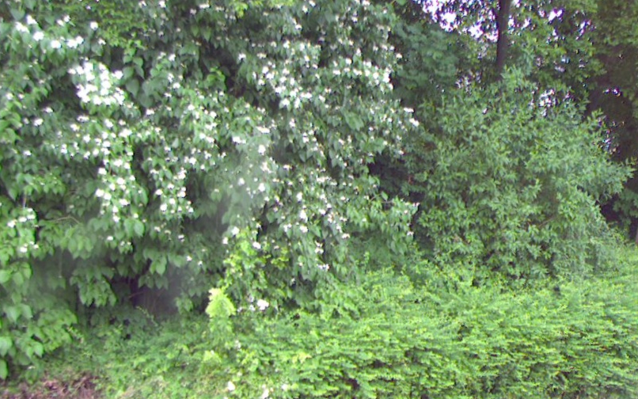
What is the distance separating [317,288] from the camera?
7.62 m

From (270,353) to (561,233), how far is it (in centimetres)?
428

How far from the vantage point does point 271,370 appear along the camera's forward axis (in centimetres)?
672

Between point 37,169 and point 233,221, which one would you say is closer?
point 37,169

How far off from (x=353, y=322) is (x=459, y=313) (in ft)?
4.75

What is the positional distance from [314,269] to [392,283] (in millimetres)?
891

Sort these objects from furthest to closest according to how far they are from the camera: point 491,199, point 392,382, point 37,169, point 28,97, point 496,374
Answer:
point 491,199 > point 496,374 > point 392,382 > point 37,169 > point 28,97

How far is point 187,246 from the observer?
7.18 m

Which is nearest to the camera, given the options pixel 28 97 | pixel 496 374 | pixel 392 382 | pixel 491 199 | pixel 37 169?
pixel 28 97

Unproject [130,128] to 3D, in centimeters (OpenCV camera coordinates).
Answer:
(-161, -57, 677)

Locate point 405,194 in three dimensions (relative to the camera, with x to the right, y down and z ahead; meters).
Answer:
(1.11, -0.05, 10.23)

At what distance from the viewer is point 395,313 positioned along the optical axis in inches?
299

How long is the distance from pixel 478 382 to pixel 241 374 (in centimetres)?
270

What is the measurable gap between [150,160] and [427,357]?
3.14 m

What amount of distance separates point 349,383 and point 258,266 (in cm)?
140

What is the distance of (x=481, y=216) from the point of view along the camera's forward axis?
9.26 metres

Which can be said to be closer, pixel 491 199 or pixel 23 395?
pixel 23 395

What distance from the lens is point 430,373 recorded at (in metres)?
7.64

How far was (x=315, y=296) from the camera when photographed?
7.80 m

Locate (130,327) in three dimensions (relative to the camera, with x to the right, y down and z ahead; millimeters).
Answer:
(-1841, 1197, 7554)

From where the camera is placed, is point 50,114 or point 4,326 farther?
point 50,114

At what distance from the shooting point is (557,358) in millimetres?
8226

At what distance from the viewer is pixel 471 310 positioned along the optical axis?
25.9 ft
